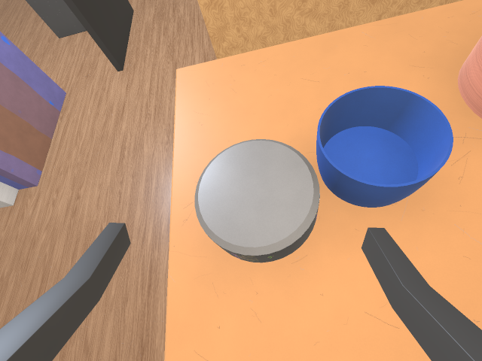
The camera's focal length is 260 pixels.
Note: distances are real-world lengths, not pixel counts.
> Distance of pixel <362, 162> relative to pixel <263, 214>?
92 mm
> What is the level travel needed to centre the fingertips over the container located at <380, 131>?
107 mm
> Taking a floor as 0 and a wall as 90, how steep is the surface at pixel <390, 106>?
88°
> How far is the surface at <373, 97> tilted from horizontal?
89°
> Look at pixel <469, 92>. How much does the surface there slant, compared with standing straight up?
0°
